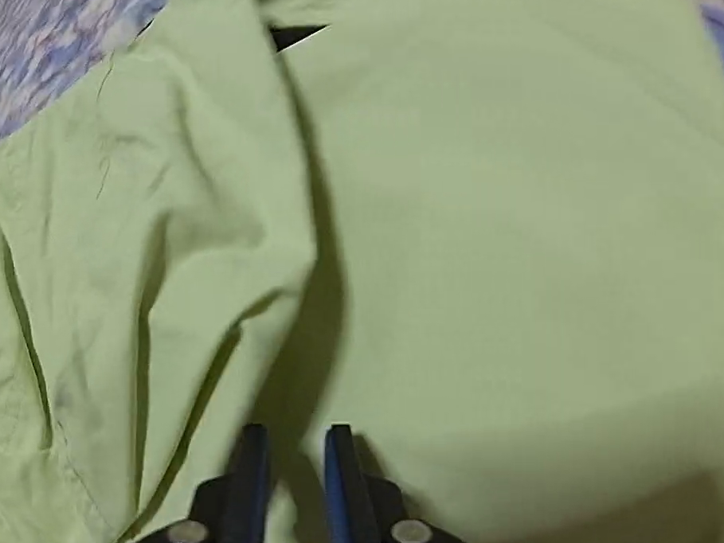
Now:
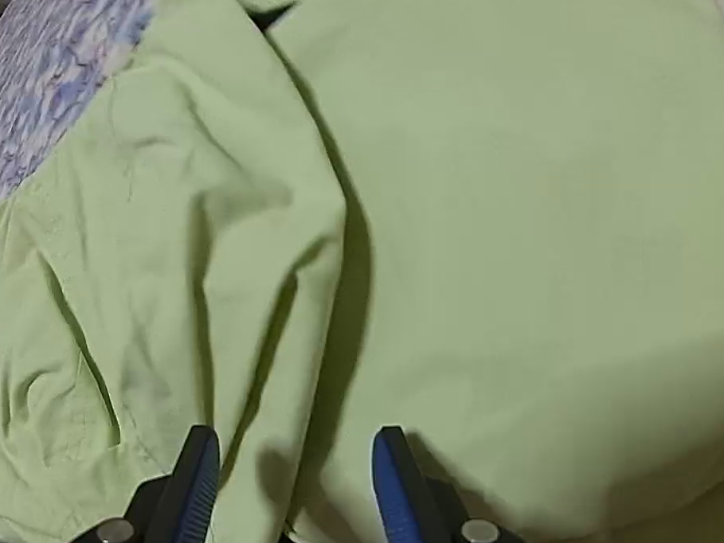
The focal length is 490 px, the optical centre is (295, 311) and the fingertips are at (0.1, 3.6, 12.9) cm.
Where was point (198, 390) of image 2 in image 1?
[132, 428]
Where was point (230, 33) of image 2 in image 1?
[241, 42]
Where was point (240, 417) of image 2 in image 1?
[168, 466]
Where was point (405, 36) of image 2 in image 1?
[428, 93]
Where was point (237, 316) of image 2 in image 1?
[178, 356]
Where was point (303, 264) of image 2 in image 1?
[252, 314]
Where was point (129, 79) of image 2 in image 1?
[126, 64]
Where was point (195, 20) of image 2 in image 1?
[209, 19]
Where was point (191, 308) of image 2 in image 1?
[136, 334]
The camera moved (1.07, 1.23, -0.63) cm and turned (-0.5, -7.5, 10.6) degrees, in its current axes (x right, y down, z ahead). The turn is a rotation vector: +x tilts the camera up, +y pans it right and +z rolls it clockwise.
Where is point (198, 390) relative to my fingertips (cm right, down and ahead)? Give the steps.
In image 1: (132, 428)
Lens distortion: too large to triangulate
Depth ≈ 16.0 cm
Right of the camera = (x - centre x) * depth / focal length = (198 - 295) * 16.0 / 490 = -3.2 cm
Down from the camera = (y - centre y) * depth / focal length = (390 - 311) * 16.0 / 490 = 2.6 cm
From the fingertips = (right, down, depth) - fingertips = (-3.2, 2.6, 16.0) - (0.1, 3.6, 12.9) = (-3.3, -1.0, 3.1) cm
Between the fingers? no
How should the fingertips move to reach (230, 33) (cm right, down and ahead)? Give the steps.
In image 1: (241, 42)
Lens distortion: too large to triangulate
Depth ≈ 19.3 cm
Right of the camera ≈ -2.9 cm
Down from the camera ≈ -12.5 cm
From the fingertips = (right, down, depth) - fingertips = (-2.9, -12.5, 19.3) - (0.1, 3.6, 12.9) = (-3.0, -16.1, 6.4) cm
Between the fingers? no
